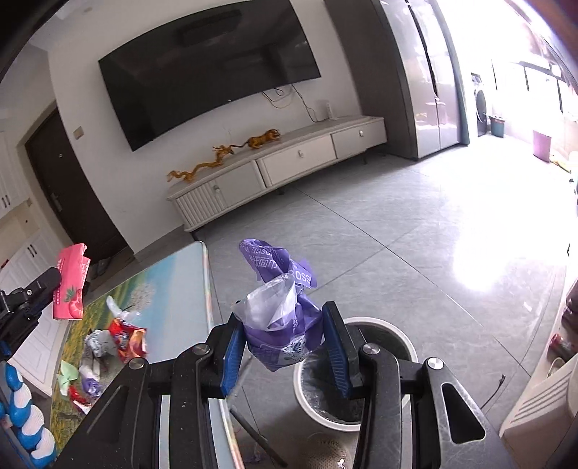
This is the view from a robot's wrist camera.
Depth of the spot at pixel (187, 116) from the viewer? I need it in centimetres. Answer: Around 123.8 centimetres.
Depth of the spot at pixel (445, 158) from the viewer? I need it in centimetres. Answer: Around 146.4 centimetres.
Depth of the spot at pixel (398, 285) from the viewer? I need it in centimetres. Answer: Around 77.7 centimetres.
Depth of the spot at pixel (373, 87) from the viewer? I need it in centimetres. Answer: Around 142.5 centimetres.
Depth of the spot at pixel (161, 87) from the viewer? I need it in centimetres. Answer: Around 103.3 centimetres.
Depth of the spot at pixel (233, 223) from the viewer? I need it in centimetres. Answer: Around 155.5 centimetres.
